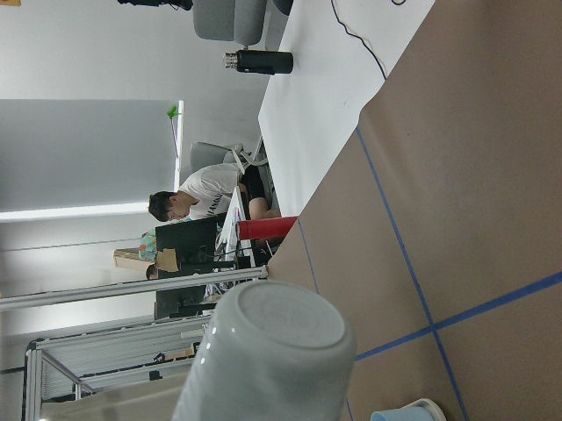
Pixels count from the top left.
[request] Distance of the surface at (479, 295) from camera < 300 mm?
[reply] nope
[request] does the surface at (371, 283) sit further than 400 mm away from the lens
[reply] yep
[request] Find how much deeper the surface at (248, 231) is than the surface at (522, 216) in this image. Tell me briefly.
[reply] 824 mm, approximately.
[request] Can you tell how far the surface at (284, 179) is from the camera? Answer in a sentence.
[reply] It's roughly 1513 mm from the lens.
[request] Please report the distance between the lens and the surface at (356, 391). Tell me briefly.
[reply] Looks like 894 mm.
[request] Check: the surface at (538, 218) nearer than 190 mm to camera?
[reply] nope
[request] Can you measure the surface at (479, 295) to the surface at (538, 218)? Tell me briefly.
[reply] Straight line: 138 mm.
